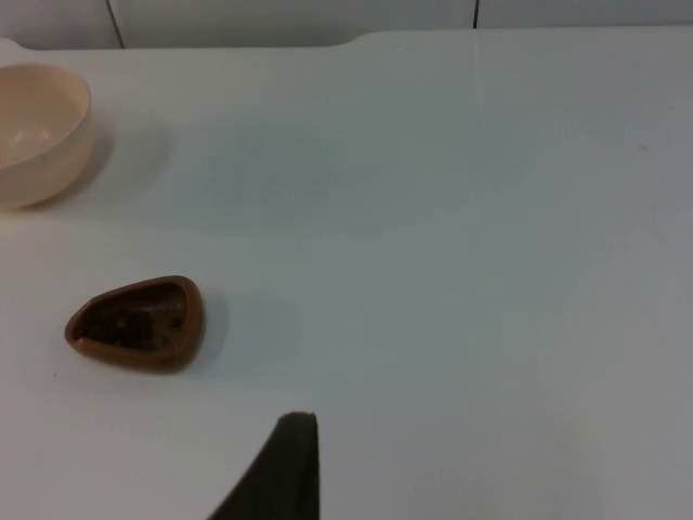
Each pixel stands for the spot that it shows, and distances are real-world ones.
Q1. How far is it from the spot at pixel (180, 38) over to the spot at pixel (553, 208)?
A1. It comes to 46.8 cm.

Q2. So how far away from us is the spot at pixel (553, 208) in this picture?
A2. I'd say 54.2 cm.

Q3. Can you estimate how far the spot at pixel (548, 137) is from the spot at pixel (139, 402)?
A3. About 41.6 cm apart.

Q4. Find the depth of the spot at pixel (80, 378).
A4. The depth is 46.1 cm.

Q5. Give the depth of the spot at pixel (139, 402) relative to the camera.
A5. I'd estimate 44.6 cm.

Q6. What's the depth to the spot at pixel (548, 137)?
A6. 60.2 cm.

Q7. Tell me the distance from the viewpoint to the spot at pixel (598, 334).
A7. 46.0 cm or so.

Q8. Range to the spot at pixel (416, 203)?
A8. About 55.5 cm from the camera.

